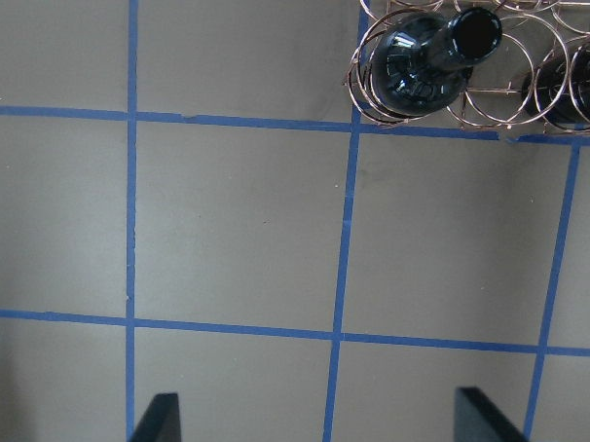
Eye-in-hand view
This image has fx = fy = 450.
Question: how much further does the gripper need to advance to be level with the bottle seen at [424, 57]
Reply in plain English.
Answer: Along where the gripper points, the separation between its tips and the bottle seen at [424, 57] is 13.4 centimetres.

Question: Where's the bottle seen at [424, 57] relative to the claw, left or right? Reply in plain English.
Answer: Measured against the claw, the bottle seen at [424, 57] lies right.

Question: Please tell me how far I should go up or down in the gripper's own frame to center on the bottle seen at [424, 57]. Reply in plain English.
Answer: The gripper's vertical error to the bottle seen at [424, 57], expressed in its own frame, is 15.6 centimetres up.

